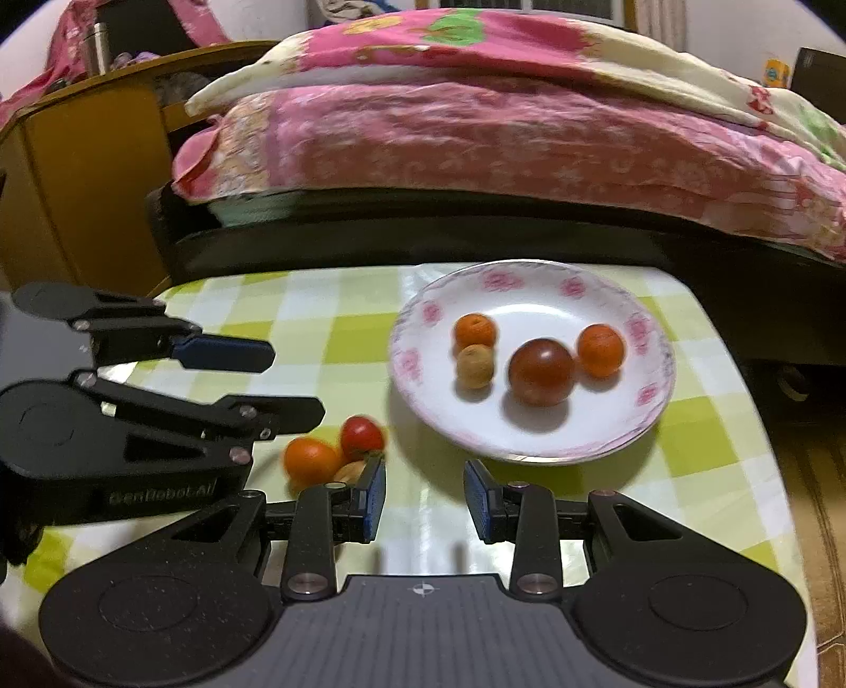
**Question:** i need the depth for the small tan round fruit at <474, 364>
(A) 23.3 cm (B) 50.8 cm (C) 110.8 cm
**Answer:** (A) 23.3 cm

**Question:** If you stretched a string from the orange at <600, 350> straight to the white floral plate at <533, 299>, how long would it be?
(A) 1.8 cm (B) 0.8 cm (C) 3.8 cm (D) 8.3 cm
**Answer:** (D) 8.3 cm

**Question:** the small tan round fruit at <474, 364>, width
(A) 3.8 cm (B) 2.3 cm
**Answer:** (B) 2.3 cm

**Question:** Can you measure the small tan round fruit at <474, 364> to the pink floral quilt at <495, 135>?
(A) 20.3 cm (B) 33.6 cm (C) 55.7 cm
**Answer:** (A) 20.3 cm

